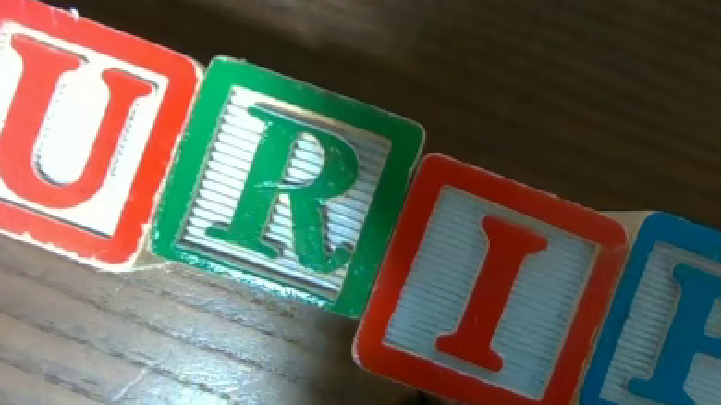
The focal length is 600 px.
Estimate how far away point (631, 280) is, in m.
0.080
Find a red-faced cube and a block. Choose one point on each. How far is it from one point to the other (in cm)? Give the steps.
Red-faced cube: at (73, 93), depth ≈ 7.7 cm
Block: at (503, 257), depth ≈ 7.9 cm
Offset in the image plane ≈ 6.0 cm
Depth offset = 7.9 - 7.7 = 0.2 cm
Total distance = sqrt(offset in the image plane^2 + depth offset^2) = sqrt(6.0^2 + 0.2^2) = 6.0 cm
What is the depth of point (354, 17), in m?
0.108
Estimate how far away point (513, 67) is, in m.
0.109
